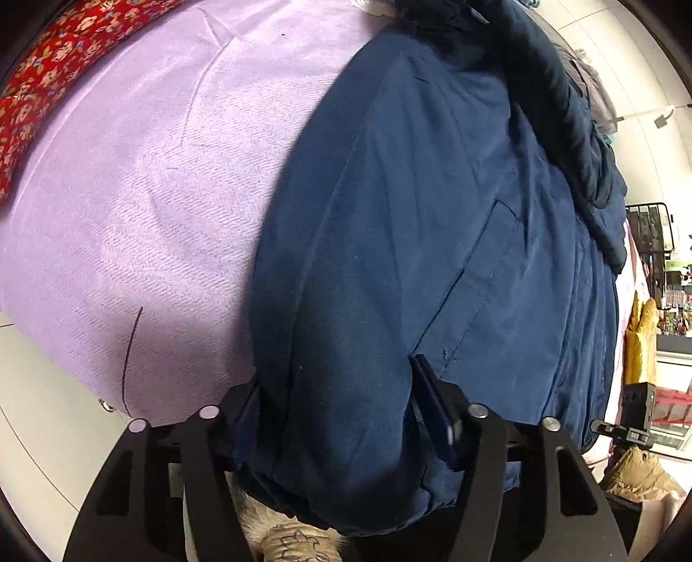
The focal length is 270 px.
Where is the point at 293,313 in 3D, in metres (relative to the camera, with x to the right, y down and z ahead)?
(-0.019, 0.008, 0.095)

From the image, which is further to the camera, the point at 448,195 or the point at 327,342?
the point at 448,195

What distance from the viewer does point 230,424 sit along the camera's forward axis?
66 mm

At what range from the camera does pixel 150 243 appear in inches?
4.27

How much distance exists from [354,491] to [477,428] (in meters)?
0.050

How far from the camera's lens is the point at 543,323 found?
7.47 inches

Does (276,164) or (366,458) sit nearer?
(366,458)

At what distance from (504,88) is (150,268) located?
0.352 m

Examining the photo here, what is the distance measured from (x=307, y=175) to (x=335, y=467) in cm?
12.0

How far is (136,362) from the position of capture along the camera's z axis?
10.6 centimetres

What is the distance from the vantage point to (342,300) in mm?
97

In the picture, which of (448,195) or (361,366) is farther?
(448,195)

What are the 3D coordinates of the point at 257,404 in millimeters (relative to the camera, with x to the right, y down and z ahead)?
(-31, 40, 83)

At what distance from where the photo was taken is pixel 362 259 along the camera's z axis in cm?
10.7

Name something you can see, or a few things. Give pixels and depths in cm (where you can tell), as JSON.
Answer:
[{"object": "navy jacket", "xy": [432, 216], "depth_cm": 14.4}, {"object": "lilac bedsheet", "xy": [129, 216]}, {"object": "black rack", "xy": [648, 225]}, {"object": "grey garment", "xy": [592, 82]}, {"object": "red floral cloth", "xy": [52, 74]}]

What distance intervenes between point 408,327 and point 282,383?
77 mm

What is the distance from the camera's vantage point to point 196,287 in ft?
0.389

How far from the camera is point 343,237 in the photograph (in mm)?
105
